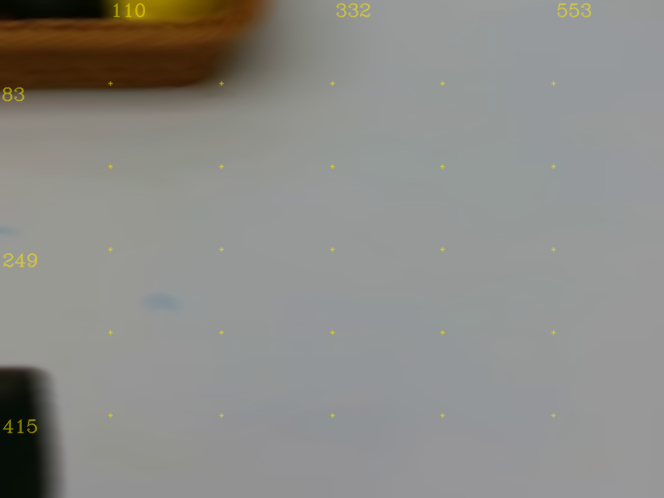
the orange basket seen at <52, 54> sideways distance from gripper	left by 16.5 centimeters
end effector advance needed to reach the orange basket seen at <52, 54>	38.9 centimeters
